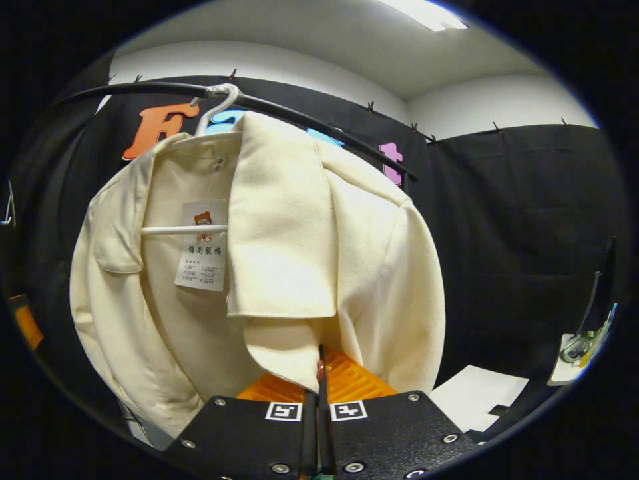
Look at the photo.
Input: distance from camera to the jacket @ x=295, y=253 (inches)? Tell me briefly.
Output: Somewhere near 4.5 inches.
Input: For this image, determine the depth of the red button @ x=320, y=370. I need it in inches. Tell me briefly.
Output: I'd say 3.8 inches.
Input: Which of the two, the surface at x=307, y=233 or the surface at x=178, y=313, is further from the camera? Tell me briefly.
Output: That's the surface at x=178, y=313.
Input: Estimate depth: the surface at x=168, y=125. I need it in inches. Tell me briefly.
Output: About 22.8 inches from the camera.
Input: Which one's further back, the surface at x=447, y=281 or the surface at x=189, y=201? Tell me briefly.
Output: That would be the surface at x=447, y=281.
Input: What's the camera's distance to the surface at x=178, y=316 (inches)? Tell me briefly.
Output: Looks like 6.9 inches.
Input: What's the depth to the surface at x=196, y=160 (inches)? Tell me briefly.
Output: Depth: 7.4 inches.
